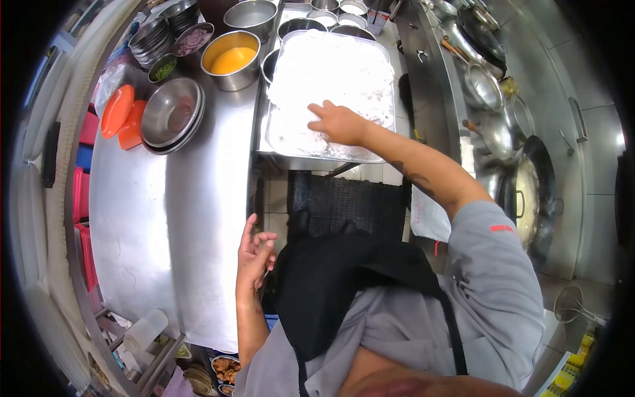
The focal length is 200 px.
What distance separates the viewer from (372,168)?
1.48 meters

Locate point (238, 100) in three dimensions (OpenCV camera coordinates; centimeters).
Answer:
(-24.8, -31.0, 52.8)

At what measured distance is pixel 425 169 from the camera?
12.36 inches

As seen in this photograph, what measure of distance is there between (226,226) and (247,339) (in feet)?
0.99

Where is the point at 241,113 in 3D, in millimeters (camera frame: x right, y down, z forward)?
(-229, -260, 528)

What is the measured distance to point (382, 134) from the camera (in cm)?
37.7

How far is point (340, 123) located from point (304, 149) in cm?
13.0

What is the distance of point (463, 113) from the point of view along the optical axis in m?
0.72

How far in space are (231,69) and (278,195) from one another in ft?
3.14

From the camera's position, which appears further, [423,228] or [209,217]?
[423,228]

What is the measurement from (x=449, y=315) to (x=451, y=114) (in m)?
0.92

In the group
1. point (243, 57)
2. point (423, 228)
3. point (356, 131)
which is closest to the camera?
point (356, 131)

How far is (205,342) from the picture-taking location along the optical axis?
1.669 ft

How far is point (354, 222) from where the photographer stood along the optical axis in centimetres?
139.8

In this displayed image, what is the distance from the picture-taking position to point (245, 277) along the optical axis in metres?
0.37

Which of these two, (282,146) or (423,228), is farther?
(423,228)

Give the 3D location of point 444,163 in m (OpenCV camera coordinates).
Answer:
(0.211, -0.065, 0.292)

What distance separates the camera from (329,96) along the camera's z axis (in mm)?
453

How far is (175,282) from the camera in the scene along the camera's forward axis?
48.9cm

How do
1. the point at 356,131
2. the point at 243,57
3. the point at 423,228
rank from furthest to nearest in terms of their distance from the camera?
the point at 423,228 > the point at 243,57 > the point at 356,131

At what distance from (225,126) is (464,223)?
2.010 feet

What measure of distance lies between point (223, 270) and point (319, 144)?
43.8 centimetres
